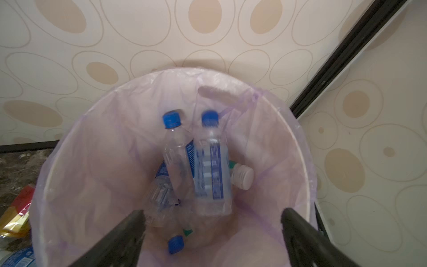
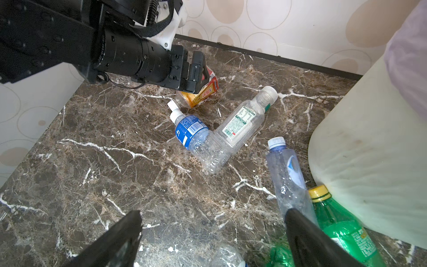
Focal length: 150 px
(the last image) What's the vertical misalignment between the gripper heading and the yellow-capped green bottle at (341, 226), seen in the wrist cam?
Down by 13.3 centimetres.
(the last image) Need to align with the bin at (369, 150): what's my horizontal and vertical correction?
Right by 16.7 centimetres; up by 0.1 centimetres.
